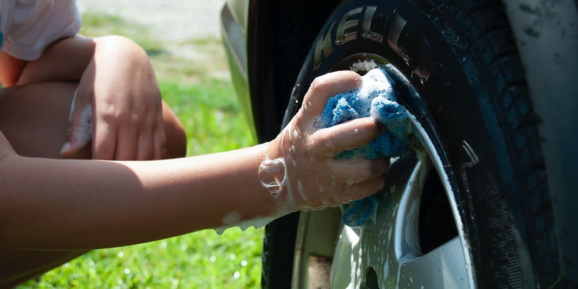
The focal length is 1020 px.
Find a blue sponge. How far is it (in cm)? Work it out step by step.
Pixel: (380, 147)
Edges: (361, 224), (375, 68)
Size in the image = √((375 - 361)² + (224 - 68)²) = 157 px
Real size ≈ 17.0 cm
Distance from the camera = focal length · real size / size in the image = 1020 · 17.0 / 157 = 110.4 cm
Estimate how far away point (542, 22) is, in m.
0.92
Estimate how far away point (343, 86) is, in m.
1.11
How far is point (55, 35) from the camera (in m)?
1.56
